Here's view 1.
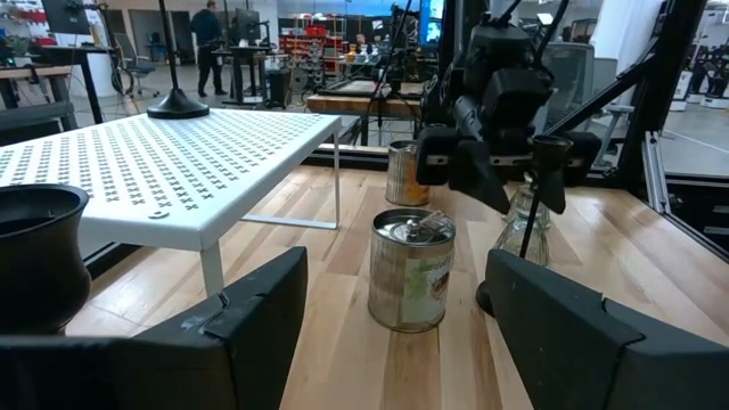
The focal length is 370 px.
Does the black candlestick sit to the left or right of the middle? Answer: Left.
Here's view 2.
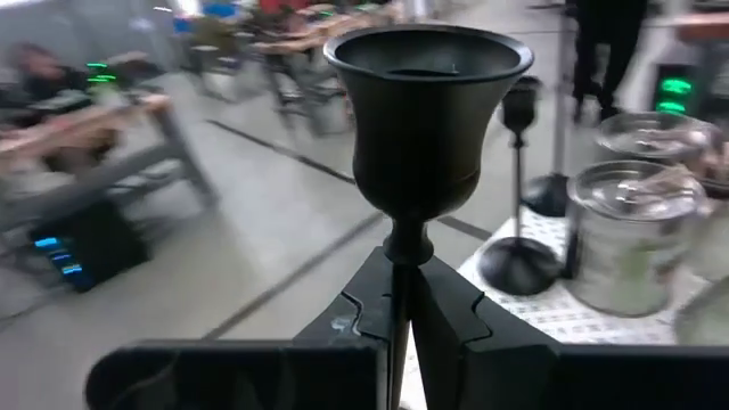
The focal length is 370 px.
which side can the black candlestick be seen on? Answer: Right.
